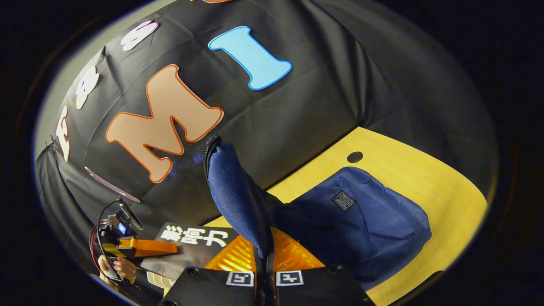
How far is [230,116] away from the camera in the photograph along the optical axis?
0.405m

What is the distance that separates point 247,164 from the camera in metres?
0.464

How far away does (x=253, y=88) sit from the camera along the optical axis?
0.389m

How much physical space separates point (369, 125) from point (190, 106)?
589 millimetres

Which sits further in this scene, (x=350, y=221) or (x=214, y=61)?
(x=214, y=61)

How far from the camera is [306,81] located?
15.55 inches

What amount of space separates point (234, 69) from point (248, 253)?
1.495 feet

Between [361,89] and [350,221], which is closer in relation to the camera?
[350,221]

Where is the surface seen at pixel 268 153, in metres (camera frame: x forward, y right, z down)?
(0.462, -0.011, 0.001)

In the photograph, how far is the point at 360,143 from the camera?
0.403 metres

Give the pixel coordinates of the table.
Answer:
(438,188)

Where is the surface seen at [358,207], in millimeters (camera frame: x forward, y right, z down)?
(221, 153, 104)

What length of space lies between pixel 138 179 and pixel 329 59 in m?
0.797

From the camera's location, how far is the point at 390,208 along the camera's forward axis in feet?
0.582

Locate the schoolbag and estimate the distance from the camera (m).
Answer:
[366,222], 0.189 m

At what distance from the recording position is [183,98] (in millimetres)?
363

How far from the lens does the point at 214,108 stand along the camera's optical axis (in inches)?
15.36

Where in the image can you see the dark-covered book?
(183,250)

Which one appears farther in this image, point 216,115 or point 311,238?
point 216,115

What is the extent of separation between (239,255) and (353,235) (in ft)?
0.642
